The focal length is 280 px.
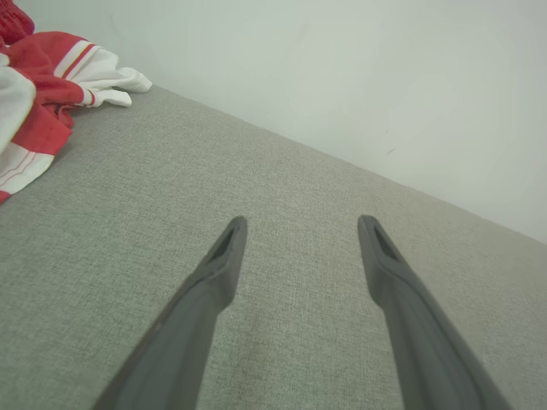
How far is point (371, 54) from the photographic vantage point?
51.2 centimetres

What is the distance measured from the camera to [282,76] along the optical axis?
1.826ft

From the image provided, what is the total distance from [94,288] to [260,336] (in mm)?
108

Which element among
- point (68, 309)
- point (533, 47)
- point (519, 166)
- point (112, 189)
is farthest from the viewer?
point (519, 166)

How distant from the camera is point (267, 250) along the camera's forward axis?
23.4 cm

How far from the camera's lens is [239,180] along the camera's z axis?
11.68 inches

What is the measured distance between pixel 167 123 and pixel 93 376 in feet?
0.911

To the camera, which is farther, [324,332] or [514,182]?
[514,182]

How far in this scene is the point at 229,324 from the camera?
0.596 ft

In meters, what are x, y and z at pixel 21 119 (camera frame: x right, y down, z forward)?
(-0.188, -0.064, 0.217)

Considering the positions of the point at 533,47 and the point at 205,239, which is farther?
the point at 533,47

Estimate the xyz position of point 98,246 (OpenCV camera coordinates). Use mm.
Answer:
(-119, 28, 195)

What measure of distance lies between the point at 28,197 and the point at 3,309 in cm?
8.7

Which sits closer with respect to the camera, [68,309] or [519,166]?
[68,309]

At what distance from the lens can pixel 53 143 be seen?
0.237 meters

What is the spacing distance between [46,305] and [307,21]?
1.800 feet

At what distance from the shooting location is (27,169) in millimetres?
219

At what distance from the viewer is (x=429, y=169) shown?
2.030ft

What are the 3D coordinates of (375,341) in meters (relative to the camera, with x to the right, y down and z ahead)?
(0.078, 0.106, 0.200)

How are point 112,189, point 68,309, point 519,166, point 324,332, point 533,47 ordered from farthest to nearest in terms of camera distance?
point 519,166 > point 533,47 > point 112,189 > point 324,332 > point 68,309

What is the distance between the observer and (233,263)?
89mm

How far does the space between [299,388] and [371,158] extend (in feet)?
1.809

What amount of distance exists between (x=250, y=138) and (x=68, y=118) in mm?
201
